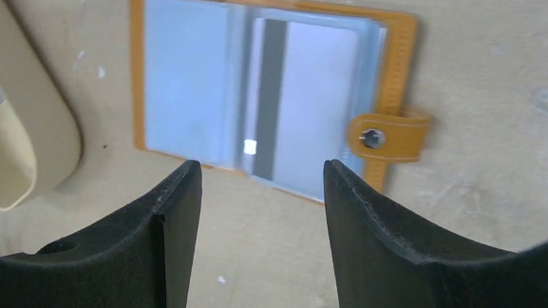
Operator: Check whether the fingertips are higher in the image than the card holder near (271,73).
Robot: No.
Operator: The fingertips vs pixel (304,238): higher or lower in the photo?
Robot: The fingertips are higher in the photo.
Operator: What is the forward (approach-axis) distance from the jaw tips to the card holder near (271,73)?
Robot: 6.9 cm or so.
